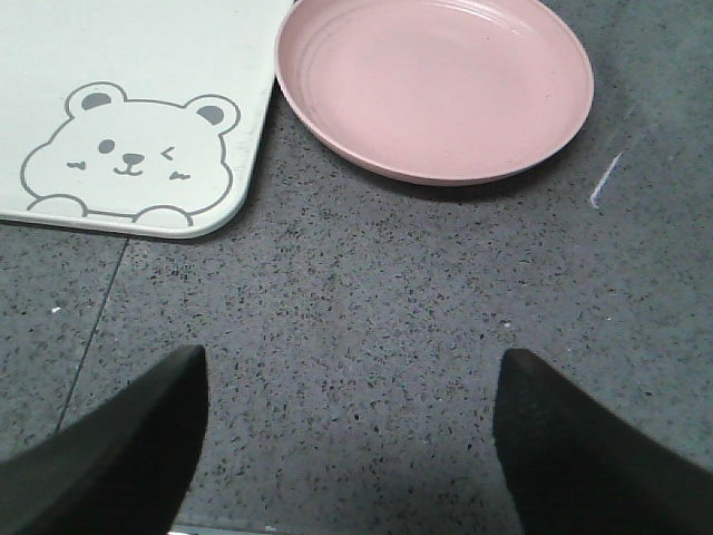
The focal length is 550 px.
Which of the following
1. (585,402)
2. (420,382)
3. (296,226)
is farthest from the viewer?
(296,226)

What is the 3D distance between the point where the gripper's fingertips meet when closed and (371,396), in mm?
143

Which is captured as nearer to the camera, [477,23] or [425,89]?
[425,89]

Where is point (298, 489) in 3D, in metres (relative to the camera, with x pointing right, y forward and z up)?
(-0.025, 0.236, -0.102)

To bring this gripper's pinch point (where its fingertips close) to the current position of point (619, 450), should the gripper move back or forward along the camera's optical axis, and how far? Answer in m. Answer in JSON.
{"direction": "back", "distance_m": 0.041}

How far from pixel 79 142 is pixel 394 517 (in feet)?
0.869

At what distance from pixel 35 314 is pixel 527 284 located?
0.815 feet

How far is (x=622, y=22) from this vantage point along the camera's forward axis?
0.425m

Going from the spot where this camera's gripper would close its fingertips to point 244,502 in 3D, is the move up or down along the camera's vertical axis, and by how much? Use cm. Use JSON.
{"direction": "down", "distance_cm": 7.5}

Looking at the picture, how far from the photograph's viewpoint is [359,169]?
329 millimetres

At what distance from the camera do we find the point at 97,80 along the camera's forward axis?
1.149ft

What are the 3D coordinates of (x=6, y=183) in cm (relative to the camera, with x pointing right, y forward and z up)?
(-19.2, 30.4, 3.7)

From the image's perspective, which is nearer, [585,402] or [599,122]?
[585,402]

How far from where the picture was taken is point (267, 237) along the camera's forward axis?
30.0 cm

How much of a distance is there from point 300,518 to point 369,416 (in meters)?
0.051

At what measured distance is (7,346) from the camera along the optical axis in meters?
0.261

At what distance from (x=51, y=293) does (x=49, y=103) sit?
132 millimetres

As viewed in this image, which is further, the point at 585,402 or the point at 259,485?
the point at 259,485

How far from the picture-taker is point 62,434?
0.081 meters

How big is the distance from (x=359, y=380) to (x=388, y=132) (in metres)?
0.157

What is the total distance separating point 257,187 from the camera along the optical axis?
1.040 feet

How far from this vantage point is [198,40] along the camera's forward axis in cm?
37.6

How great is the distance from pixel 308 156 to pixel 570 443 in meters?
0.267

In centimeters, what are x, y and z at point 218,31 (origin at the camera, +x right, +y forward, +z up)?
(-9.5, 38.2, 15.1)

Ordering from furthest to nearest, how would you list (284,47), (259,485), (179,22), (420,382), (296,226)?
(179,22), (284,47), (296,226), (420,382), (259,485)

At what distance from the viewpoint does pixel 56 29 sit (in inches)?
14.69

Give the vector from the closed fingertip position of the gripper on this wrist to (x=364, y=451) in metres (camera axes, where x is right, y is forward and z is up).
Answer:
(0.003, 0.125, -0.059)
